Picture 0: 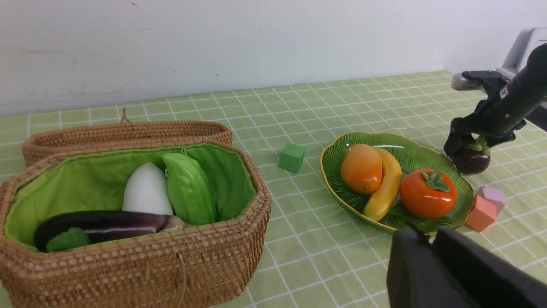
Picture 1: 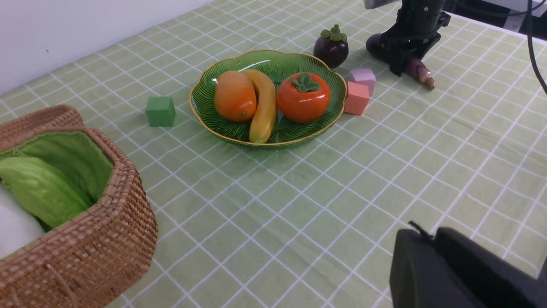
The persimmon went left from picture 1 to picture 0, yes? no
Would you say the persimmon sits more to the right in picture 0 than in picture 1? yes
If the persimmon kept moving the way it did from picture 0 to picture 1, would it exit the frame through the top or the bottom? the top
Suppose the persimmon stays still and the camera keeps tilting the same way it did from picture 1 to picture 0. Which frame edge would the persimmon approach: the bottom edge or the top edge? the bottom edge
